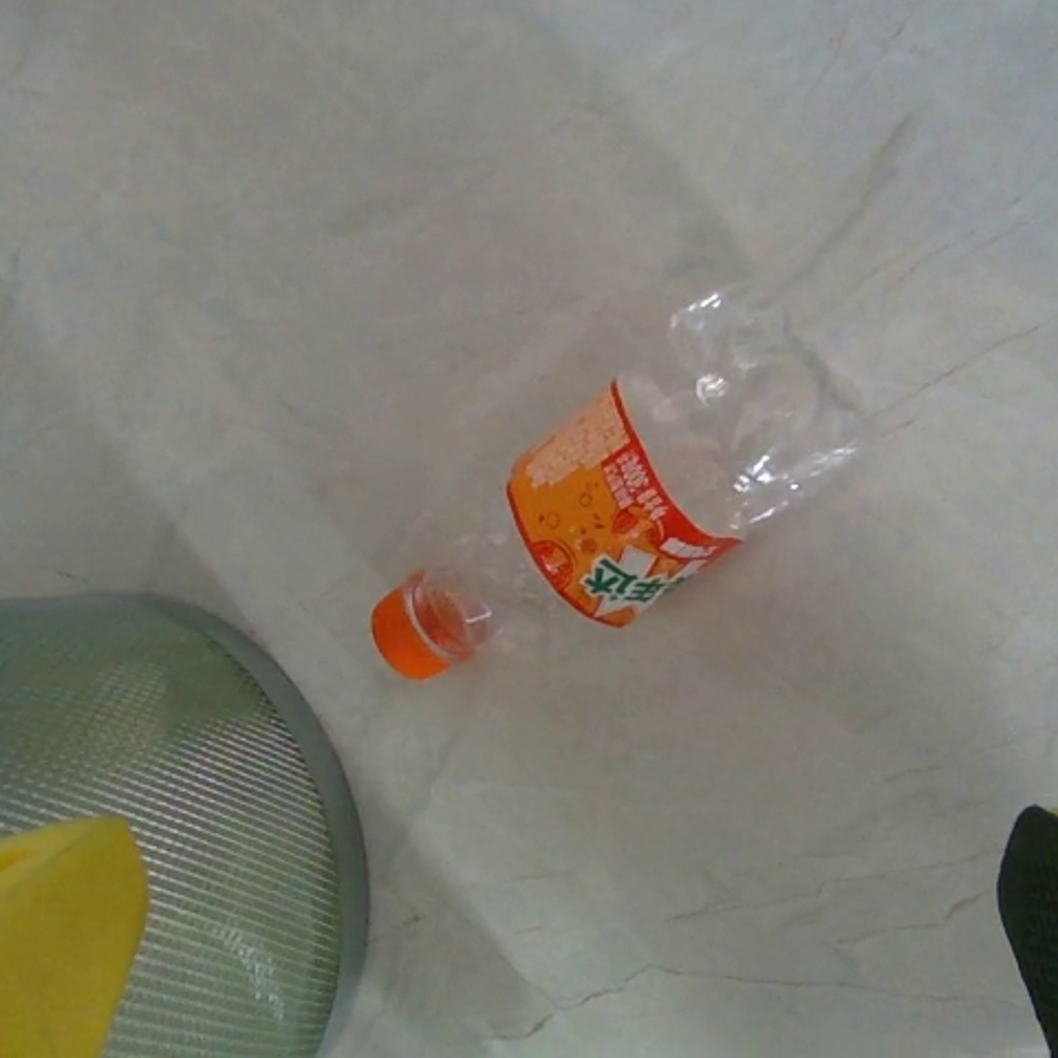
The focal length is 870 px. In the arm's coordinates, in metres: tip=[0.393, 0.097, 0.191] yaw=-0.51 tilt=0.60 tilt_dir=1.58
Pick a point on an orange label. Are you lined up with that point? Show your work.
Orange label: pixel (605, 534)
Going straight down, the gripper lands at: (761, 675)
Gap right in the image ≈ -0.032 m
Gap up in the image ≈ 0.041 m
Image right, in the arm's axes = (cos(yaw), sin(yaw)) = (cos(-0.51), sin(-0.51)) = (0.873, -0.488)
Image up, in the arm's axes = (-sin(yaw), cos(yaw)) = (0.488, 0.873)
Move = gap right * image right + gap up * image up = -0.032 * (0.873, -0.488) + 0.041 * (0.488, 0.873) = (-0.008, 0.051) m
Target = tip + move = (0.393, 0.097) + (-0.008, 0.051) = (0.385, 0.148) m
Length of the move = sqrt((-0.008)^2 + 0.051^2) = 0.052 m
Lined up (within 0.02 m)? 0.052 >= 0.02, so no
